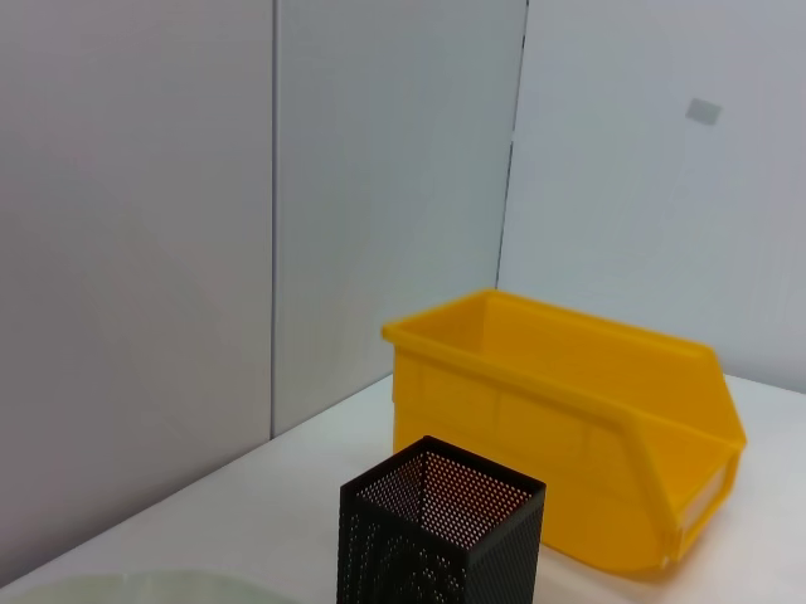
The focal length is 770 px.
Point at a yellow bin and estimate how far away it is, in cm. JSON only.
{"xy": [567, 422], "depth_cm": 46.4}
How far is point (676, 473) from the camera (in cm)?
54.3
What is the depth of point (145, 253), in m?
0.475
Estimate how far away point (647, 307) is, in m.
0.867
